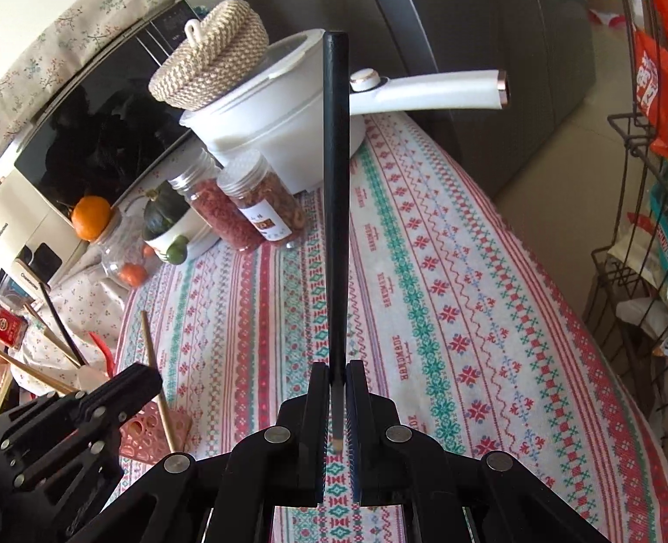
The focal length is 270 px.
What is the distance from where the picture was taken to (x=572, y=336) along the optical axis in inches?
7.40

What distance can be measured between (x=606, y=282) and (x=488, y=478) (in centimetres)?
36.6

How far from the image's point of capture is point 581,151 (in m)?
0.635

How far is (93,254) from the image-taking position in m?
0.561

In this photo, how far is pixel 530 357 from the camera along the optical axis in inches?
7.73

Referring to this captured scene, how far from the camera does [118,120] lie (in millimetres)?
451

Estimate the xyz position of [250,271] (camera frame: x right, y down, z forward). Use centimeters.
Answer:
(-10.6, -0.1, 40.0)

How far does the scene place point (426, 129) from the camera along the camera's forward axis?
51.6 centimetres

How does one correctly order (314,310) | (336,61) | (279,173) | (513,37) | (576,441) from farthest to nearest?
(513,37), (279,173), (314,310), (576,441), (336,61)

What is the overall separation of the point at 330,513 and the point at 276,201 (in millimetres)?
303

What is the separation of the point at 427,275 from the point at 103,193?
1.963 ft

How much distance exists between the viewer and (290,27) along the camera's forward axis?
532 mm

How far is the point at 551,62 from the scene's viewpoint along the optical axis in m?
0.529

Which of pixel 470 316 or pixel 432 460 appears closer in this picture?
pixel 432 460

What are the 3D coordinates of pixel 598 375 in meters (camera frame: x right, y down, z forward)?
(0.187, 0.072, 0.161)

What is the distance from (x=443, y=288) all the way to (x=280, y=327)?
6.55 inches

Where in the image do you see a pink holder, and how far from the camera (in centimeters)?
[156,432], 25.9 centimeters

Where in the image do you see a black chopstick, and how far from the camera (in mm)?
[337, 173], 70 mm

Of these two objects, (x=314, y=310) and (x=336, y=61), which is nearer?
(x=336, y=61)
